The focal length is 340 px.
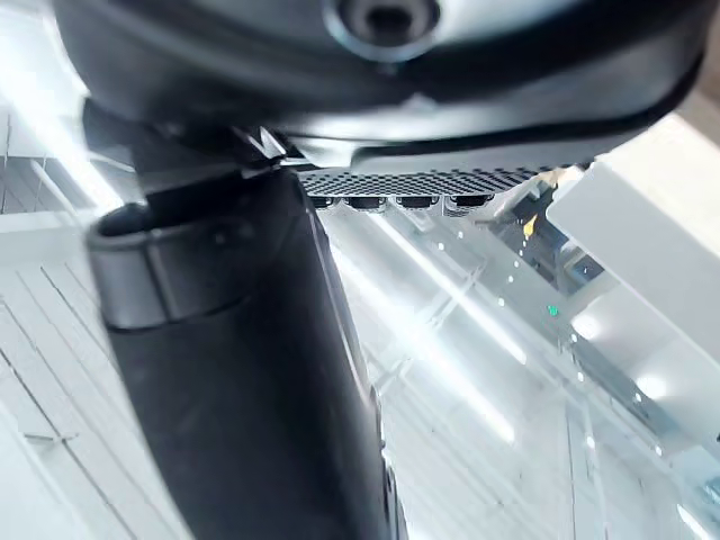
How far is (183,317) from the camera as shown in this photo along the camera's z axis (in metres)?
0.047

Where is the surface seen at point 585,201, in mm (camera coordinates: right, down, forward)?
(697, -234, 1091)

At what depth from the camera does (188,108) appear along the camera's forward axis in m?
0.048

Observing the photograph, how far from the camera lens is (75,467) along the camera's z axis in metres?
1.386

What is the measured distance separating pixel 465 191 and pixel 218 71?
6.8cm

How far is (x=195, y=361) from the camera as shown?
49 mm

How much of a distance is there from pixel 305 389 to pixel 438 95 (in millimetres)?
50

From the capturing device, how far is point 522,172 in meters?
0.073

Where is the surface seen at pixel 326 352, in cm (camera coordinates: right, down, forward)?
(-0.7, 1.4, 6.2)

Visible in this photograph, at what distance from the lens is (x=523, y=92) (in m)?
0.048

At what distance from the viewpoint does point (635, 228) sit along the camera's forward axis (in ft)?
3.487

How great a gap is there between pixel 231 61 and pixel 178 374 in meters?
0.043

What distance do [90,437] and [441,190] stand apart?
1993mm

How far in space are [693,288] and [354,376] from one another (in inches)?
54.90

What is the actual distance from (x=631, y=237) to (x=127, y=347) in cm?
134.4

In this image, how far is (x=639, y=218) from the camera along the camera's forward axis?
41.45 inches

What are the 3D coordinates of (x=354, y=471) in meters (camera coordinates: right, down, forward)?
(-0.002, 0.038, 0.065)

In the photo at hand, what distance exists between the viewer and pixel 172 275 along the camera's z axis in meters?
0.046
